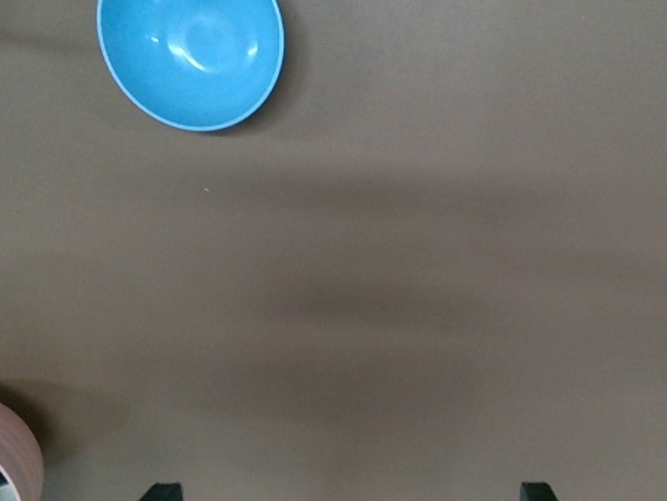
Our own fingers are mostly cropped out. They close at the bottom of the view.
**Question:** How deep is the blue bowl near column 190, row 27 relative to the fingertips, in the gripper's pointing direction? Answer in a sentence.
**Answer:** That'd be 29.9 centimeters.

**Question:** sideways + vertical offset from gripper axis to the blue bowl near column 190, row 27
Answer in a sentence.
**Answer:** Adjust 14.6 centimeters to the left and 23.4 centimeters up.

